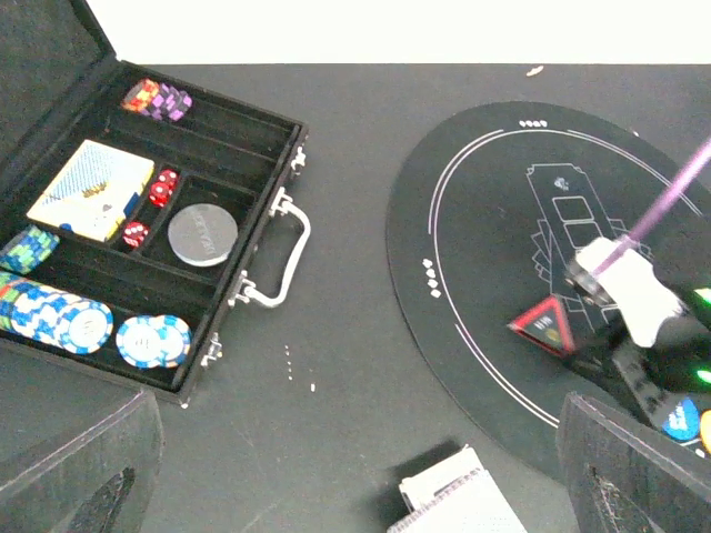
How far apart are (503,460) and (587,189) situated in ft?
1.138

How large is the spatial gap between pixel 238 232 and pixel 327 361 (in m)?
0.143

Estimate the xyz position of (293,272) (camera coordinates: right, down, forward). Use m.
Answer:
(-0.060, 0.003, 0.413)

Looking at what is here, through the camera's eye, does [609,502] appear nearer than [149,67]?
Yes

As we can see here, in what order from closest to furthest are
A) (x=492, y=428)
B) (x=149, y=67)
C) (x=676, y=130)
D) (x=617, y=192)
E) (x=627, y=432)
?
(x=627, y=432), (x=492, y=428), (x=149, y=67), (x=617, y=192), (x=676, y=130)

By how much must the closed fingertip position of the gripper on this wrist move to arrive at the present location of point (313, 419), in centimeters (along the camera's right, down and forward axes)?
(-3.6, 9.0, 26.2)

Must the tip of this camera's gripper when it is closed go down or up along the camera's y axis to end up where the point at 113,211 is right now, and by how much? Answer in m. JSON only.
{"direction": "up", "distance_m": 0.083}

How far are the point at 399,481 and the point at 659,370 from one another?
212 mm

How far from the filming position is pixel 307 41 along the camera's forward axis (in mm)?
517

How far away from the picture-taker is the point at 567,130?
577 millimetres

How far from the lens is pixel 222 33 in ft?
1.579

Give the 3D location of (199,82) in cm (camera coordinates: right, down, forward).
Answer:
(-18.0, -21.3, 49.4)

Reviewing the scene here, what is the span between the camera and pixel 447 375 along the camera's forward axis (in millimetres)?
394

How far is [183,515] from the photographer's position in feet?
1.020

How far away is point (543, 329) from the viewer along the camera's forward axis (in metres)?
0.428

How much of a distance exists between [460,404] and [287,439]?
0.152m

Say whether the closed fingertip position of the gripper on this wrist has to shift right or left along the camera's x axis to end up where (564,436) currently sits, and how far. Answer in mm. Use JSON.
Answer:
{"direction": "right", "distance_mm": 44}

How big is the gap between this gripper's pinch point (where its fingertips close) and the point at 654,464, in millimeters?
54

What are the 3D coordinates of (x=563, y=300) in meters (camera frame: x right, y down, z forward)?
(0.216, 0.032, 0.455)

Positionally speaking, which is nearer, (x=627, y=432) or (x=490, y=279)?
(x=627, y=432)

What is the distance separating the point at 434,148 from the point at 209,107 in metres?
0.255

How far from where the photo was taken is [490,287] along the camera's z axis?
0.445 metres

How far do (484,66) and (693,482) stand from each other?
2.107ft

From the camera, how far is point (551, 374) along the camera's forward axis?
1.359 feet

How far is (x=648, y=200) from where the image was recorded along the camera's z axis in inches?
21.60

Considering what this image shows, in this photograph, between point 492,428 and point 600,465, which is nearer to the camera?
point 600,465

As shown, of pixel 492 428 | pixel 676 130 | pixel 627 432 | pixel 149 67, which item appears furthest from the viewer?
pixel 676 130
